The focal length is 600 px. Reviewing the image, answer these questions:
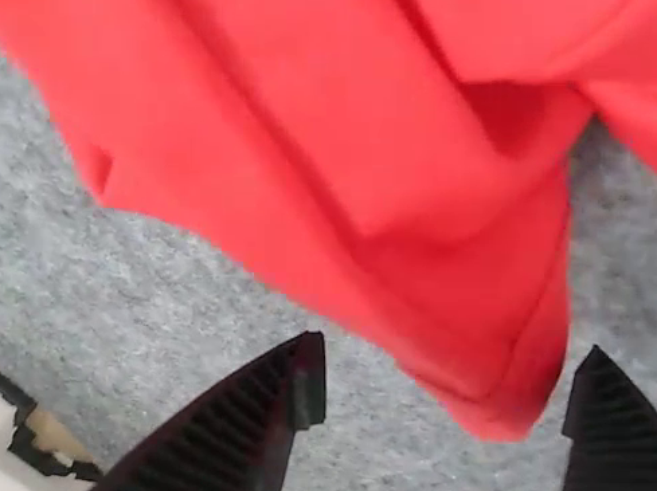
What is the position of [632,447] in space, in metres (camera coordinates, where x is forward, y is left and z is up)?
(0.088, -0.045, -0.030)

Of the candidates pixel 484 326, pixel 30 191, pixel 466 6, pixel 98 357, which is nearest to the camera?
pixel 466 6

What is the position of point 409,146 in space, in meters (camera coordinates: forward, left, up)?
(0.083, -0.011, 0.014)

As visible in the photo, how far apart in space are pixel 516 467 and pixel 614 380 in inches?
3.63

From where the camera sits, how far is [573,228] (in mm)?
135

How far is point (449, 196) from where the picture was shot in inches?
3.47

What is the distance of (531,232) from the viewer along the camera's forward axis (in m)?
0.107

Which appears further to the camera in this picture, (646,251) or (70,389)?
(70,389)

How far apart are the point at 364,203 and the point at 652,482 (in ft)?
0.182

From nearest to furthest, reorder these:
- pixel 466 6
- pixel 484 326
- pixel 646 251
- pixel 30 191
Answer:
pixel 466 6, pixel 484 326, pixel 646 251, pixel 30 191

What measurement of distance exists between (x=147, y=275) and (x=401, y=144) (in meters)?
0.118

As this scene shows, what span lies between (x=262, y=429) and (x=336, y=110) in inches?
2.13

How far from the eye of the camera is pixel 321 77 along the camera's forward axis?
0.078 meters

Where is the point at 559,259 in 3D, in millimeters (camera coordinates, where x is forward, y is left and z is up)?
(113, -44, -3)

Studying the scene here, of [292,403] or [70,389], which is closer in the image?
[292,403]

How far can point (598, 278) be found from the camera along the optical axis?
140 mm

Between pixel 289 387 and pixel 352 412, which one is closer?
pixel 289 387

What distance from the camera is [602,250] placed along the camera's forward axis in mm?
136

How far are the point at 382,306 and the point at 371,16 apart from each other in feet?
0.133

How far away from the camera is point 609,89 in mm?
88

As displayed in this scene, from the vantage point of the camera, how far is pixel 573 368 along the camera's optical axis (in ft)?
0.514

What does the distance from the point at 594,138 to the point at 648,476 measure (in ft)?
0.225

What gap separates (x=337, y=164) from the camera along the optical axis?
0.084 metres
